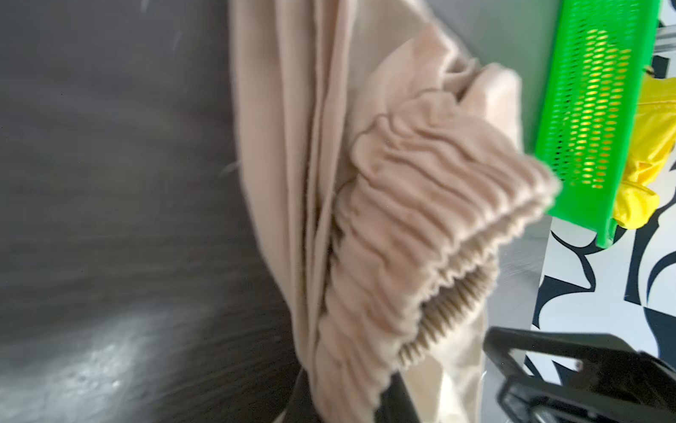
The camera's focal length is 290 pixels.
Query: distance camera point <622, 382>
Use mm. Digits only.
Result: 164
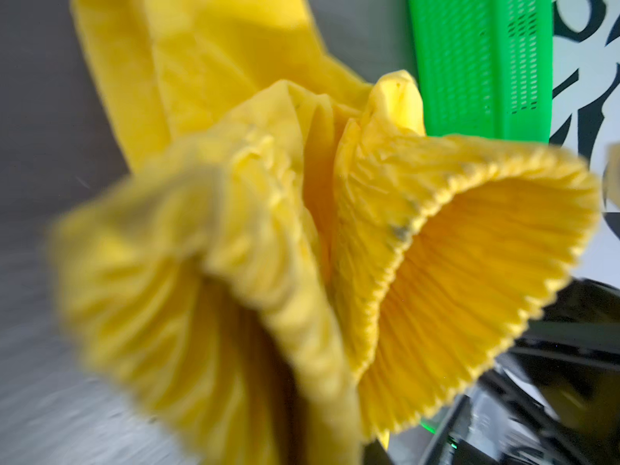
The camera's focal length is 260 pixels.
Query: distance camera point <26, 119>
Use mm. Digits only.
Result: 113
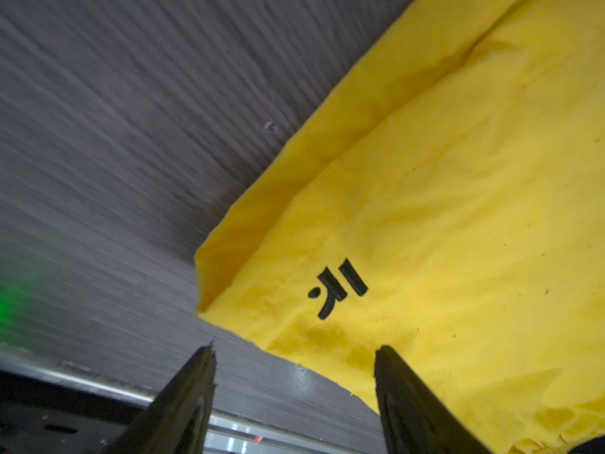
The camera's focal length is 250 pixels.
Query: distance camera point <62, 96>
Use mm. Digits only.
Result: 67
